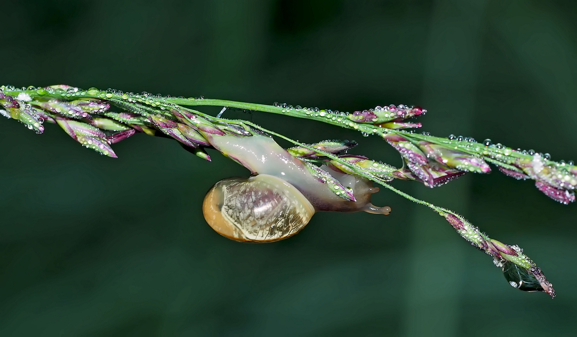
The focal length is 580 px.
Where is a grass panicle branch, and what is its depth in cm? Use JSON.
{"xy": [379, 121], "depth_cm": 2.8}
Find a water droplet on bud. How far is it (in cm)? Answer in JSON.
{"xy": [520, 277], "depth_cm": 2.9}
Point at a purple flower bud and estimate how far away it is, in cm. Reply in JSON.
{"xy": [454, 158], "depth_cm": 2.7}
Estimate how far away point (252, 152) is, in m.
0.037
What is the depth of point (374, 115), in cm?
2.8
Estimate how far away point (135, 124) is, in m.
0.031
